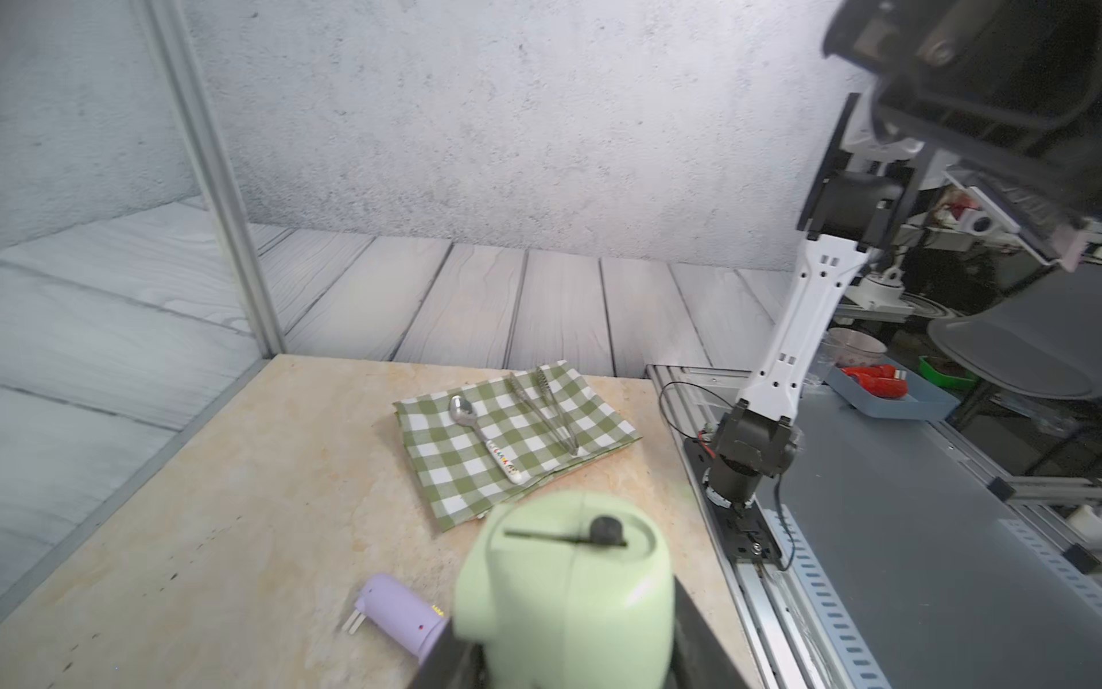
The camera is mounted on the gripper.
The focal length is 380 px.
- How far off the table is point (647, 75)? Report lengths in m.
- Its height is 0.444 m.
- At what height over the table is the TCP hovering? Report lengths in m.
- The drop is 0.320 m.
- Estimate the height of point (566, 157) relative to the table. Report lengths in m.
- It's 0.332 m up.
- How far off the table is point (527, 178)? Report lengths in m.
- Its height is 0.296 m.
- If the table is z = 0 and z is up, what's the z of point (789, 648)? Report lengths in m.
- It's 0.000 m up.
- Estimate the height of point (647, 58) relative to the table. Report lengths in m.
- It's 0.462 m up.
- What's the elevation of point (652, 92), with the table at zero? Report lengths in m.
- It's 0.426 m up.
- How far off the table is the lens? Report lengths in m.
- It's 0.414 m up.
